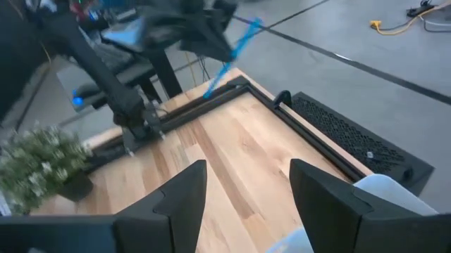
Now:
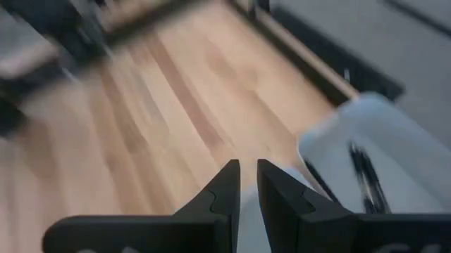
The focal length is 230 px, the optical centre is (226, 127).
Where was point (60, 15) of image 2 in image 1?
[133, 109]
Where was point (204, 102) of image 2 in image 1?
[237, 176]
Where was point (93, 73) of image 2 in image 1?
[148, 151]
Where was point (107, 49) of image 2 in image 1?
[161, 132]
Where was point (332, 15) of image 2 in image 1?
[354, 98]
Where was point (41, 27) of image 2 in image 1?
[119, 118]
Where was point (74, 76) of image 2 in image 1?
[134, 153]
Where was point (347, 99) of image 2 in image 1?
[363, 176]
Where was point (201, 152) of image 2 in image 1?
[233, 220]
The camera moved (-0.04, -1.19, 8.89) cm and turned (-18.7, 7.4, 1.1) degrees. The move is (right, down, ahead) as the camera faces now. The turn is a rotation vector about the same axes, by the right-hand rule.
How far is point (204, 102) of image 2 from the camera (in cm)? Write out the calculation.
Match in image 1: (237, 176)
Lens distortion: small
With the camera's turn undone = (237, 176) rotated by (18.7, -7.4, -1.1) degrees = (207, 100)
Disparity in x = 207 - 204 = 3 px, too small to triangulate
Depth ≈ 44.4 cm
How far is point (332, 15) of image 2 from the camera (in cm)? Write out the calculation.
Match in image 1: (354, 98)
Lens distortion: small
With the camera's turn undone = (354, 98) rotated by (18.7, -7.4, -1.1) degrees = (326, 18)
Disparity in x = 326 - 332 = -6 px, too small to triangulate
Depth ≈ 166.9 cm
